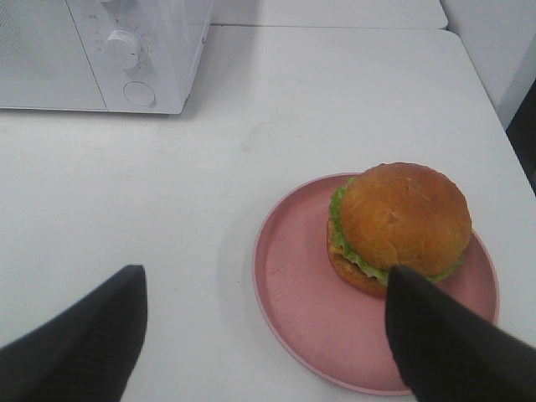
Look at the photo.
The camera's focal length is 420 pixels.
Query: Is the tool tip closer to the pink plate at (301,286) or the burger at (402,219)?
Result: The burger.
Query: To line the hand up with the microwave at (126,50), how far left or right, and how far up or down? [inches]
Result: Left 5.5 inches, up 1.8 inches.
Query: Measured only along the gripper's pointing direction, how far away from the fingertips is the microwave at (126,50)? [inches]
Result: 14.1 inches.
